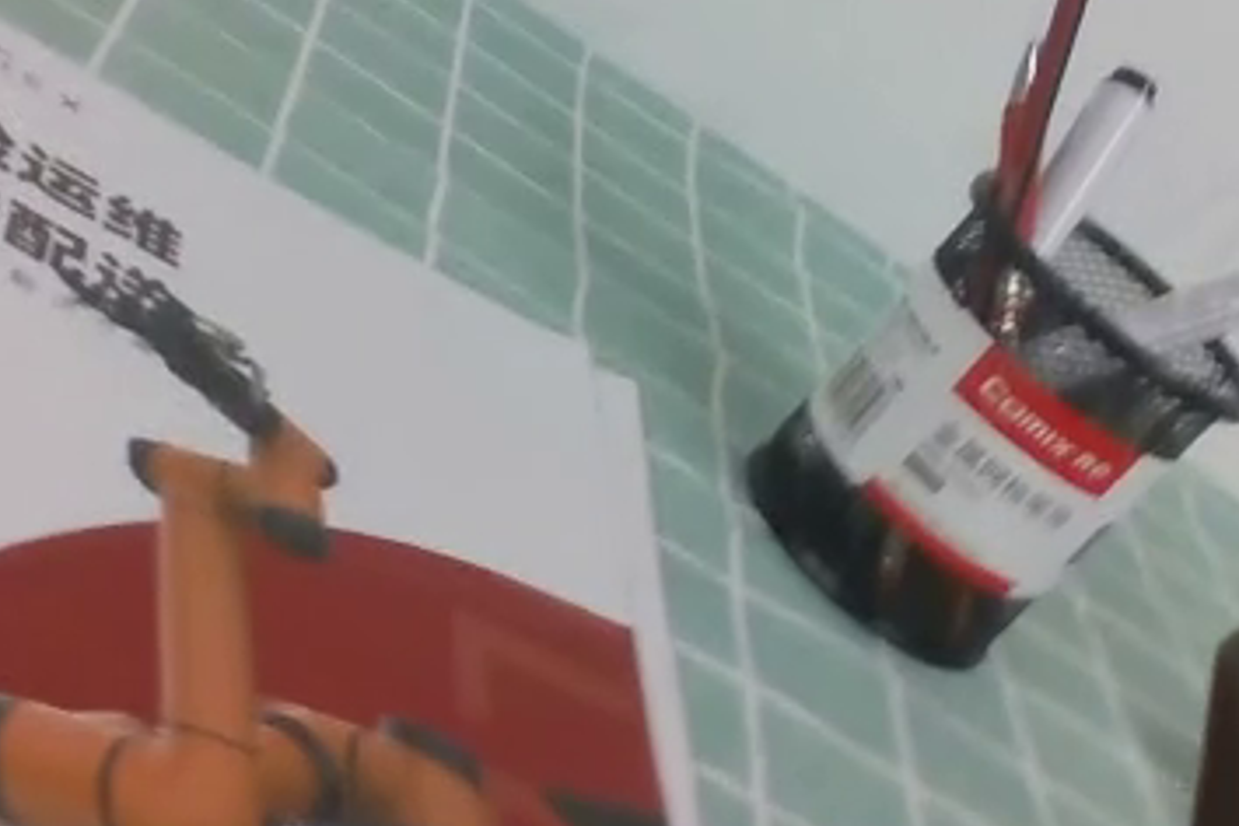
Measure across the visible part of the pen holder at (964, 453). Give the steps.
True size ≈ 13.3 cm
Edge pixels: (824, 589), (1145, 268)
Size in the image = √((1145 − 824)² + (589 − 268)²) = 454 px
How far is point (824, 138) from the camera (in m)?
0.824
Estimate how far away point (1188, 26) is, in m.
0.791
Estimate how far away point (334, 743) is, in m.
0.381
